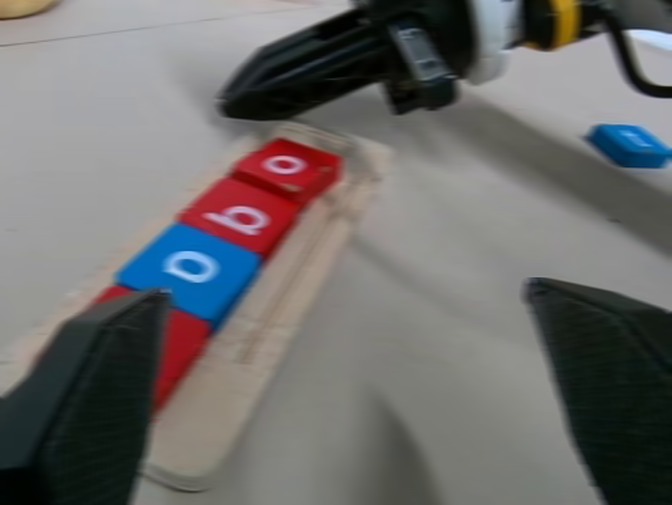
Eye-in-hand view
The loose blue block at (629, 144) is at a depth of 30 cm.
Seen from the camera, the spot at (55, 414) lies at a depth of 6 cm.
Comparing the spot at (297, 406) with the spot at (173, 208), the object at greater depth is the spot at (173, 208).
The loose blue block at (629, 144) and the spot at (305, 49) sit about 19 cm from each other.
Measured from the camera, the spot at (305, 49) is 23 cm away.
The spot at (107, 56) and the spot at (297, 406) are 25 cm apart.
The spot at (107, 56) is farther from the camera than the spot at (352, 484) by 17 cm.
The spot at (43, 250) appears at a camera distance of 17 cm.
